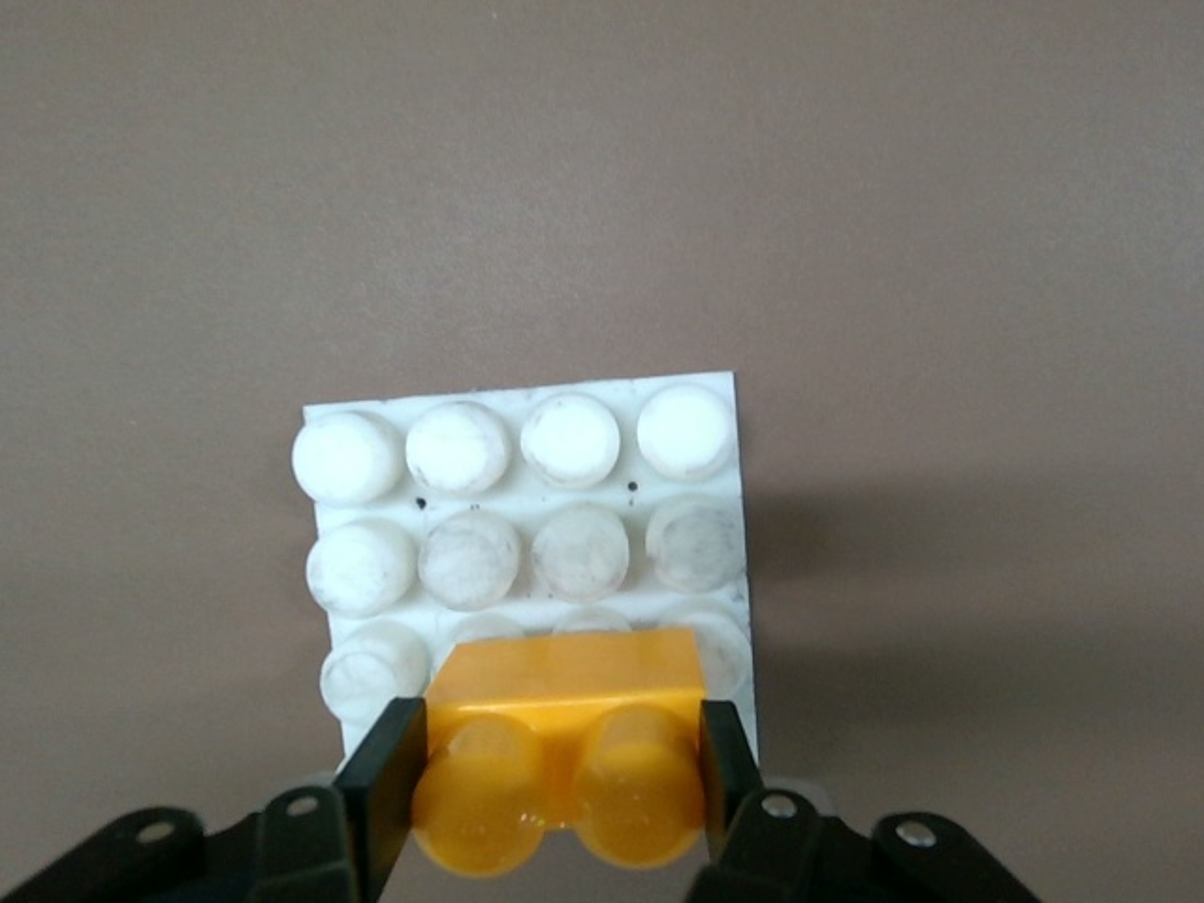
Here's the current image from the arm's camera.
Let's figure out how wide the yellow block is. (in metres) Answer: 0.053 meters
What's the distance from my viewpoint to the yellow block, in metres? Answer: 0.150 meters
